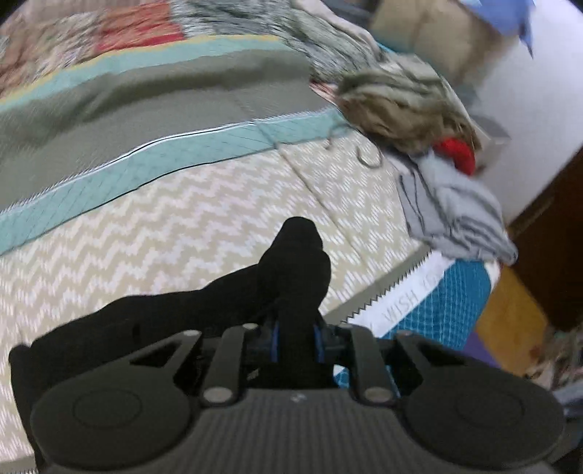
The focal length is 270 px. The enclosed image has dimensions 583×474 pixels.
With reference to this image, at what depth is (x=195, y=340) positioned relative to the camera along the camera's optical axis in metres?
0.085

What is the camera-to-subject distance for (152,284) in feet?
0.900

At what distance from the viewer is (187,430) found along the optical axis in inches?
1.83

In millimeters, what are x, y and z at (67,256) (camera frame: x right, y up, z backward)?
(-303, -8, -261)

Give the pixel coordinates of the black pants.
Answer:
(292, 255)

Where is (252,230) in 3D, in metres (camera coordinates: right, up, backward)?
(-0.058, 0.026, -0.344)

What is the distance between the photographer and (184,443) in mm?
42

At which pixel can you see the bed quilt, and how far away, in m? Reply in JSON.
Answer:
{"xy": [219, 204], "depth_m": 0.354}

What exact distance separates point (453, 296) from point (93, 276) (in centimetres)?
49.8

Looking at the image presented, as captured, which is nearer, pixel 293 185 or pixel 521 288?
pixel 293 185

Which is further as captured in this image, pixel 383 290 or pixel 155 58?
pixel 155 58

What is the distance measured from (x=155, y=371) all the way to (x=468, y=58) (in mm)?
927

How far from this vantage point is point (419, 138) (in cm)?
46.3

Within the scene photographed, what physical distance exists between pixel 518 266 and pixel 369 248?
1.780m

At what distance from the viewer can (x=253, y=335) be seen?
9.8cm

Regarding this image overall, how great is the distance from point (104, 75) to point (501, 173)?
182.7cm

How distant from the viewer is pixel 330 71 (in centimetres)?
61.8

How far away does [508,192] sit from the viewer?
4.089 ft

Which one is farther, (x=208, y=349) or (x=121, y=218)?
(x=121, y=218)
